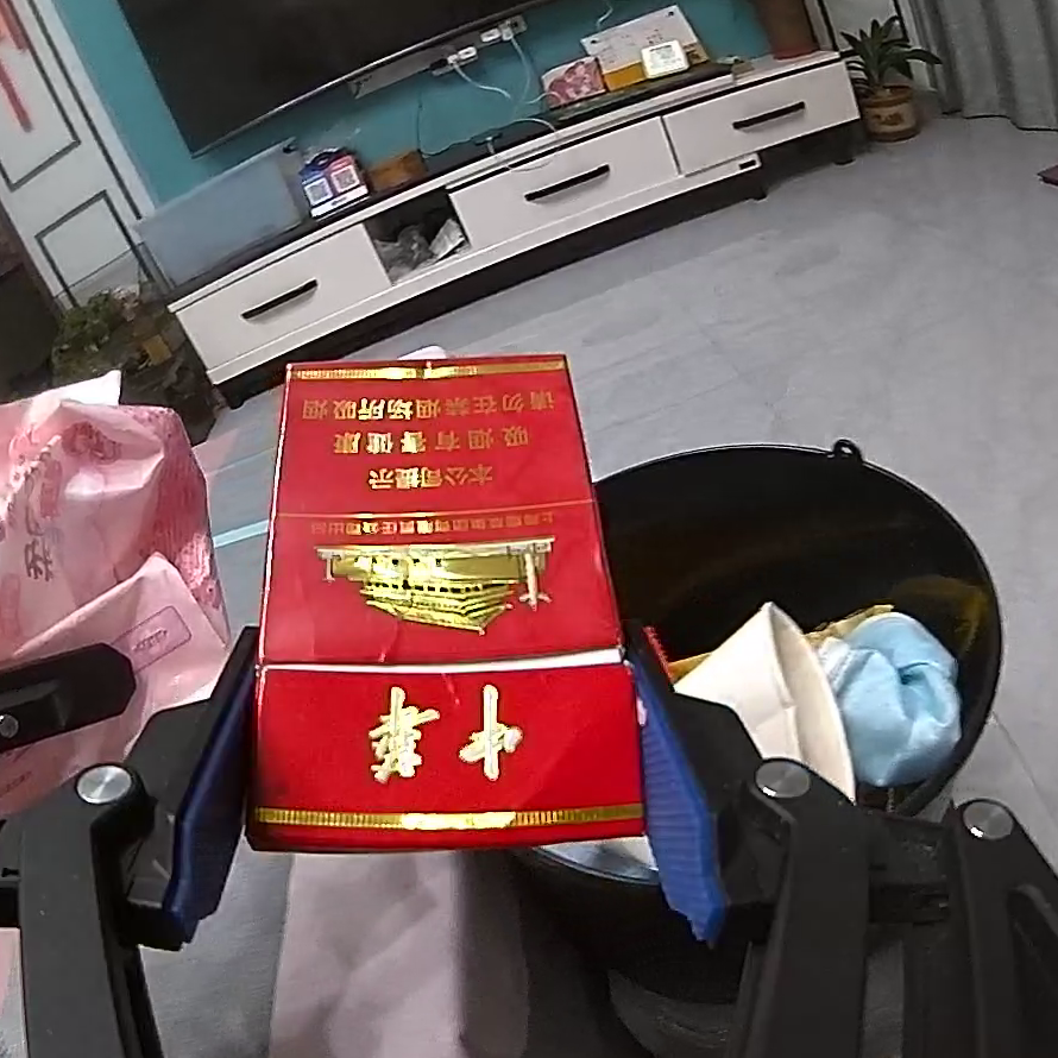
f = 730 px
<question>On a centred gripper, which side is a bumper pad against the pink bag at (73, 496) least needed, right or left?
(A) right
(B) left</question>
<answer>A</answer>
<question>From the middle of the image, which direction, right or left, should a sideways sweep go so that it meets the pink bag at (73, 496) on its way to the border?
(A) right
(B) left</question>
<answer>B</answer>
